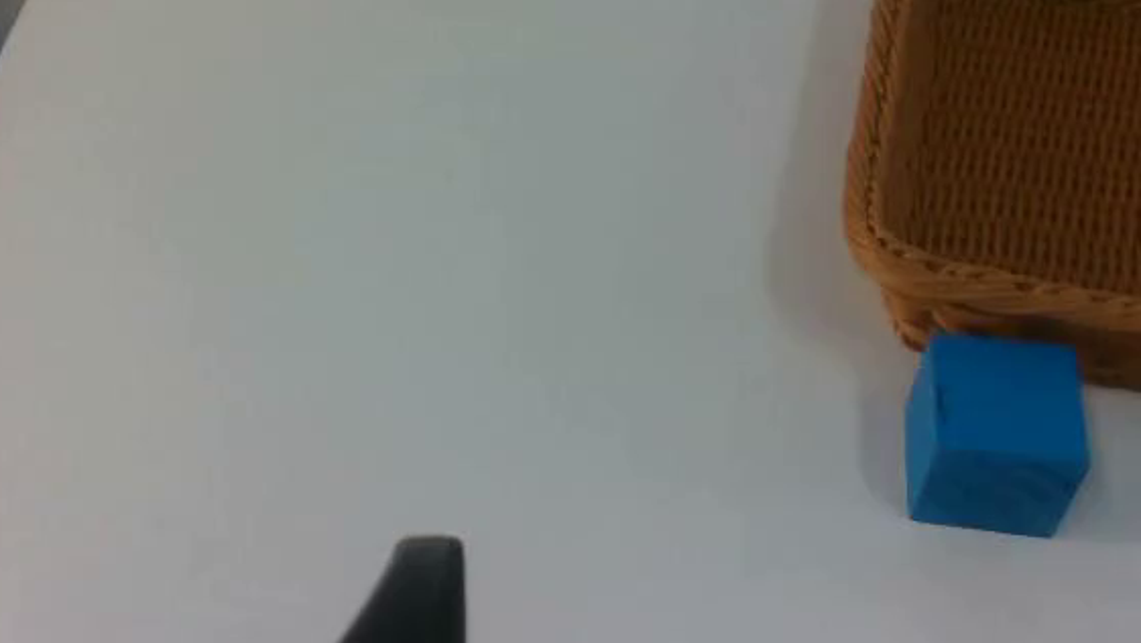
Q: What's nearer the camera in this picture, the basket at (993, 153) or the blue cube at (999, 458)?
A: blue cube
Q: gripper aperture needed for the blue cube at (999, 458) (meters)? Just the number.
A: 0.062
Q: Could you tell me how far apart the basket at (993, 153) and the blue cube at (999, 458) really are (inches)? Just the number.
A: 7.6
